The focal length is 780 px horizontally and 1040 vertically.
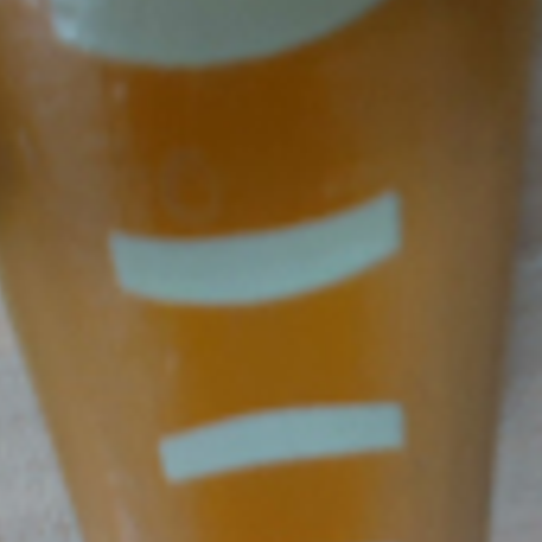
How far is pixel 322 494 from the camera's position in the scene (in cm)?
7.6

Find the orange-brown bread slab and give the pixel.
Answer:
(271, 258)

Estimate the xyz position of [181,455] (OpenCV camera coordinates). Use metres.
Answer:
(-0.008, 0.013, 0.073)

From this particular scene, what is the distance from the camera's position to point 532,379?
0.326 feet

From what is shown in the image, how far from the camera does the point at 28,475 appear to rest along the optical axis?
0.108 metres

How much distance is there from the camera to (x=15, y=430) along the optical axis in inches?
4.08

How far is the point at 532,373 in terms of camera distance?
0.324 feet

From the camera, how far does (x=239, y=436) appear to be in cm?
7.2

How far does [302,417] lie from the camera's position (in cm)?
7.1

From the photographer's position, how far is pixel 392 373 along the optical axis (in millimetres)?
70

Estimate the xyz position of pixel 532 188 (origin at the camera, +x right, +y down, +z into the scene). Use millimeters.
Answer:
(29, -7, 85)
